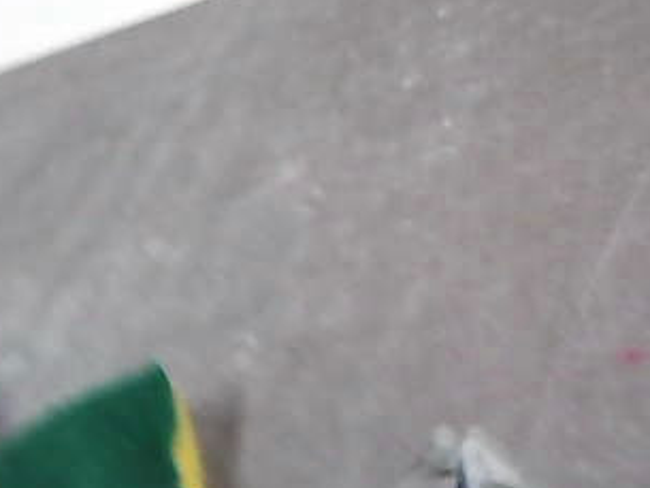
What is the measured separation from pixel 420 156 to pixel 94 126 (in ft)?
0.973

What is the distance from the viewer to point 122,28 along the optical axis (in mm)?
840

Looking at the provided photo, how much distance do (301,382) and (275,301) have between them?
0.058m

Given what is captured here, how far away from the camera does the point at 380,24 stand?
2.012 ft

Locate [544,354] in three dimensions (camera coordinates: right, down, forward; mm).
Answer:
(73, 37, 313)

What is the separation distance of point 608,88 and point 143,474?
266 millimetres

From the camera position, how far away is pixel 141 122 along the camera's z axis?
643mm

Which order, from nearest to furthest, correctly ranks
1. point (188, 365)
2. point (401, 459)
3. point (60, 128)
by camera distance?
point (401, 459) < point (188, 365) < point (60, 128)

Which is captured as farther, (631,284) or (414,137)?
(414,137)

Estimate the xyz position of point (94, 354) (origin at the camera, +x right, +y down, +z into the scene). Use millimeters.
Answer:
(-99, 49, 438)

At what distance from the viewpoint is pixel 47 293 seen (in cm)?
50.5

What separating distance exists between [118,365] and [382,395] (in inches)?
5.49

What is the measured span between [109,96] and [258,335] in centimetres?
36.5

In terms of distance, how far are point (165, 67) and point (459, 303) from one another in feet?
1.398

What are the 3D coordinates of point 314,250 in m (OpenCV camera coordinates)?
(-0.005, 0.003, 0.429)

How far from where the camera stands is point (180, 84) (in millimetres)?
675

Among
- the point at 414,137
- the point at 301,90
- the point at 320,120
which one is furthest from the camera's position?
the point at 301,90

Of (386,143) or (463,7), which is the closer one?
(386,143)

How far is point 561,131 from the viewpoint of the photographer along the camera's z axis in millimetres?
421

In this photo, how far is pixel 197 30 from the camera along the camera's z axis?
0.756 m

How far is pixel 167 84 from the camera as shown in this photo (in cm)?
68.6

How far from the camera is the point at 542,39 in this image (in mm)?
502

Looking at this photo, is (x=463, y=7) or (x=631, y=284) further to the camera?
(x=463, y=7)
